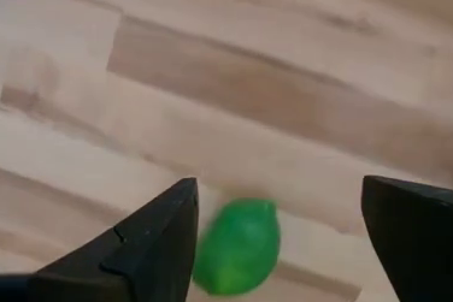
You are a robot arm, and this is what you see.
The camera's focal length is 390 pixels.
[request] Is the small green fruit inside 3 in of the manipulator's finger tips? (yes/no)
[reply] No.
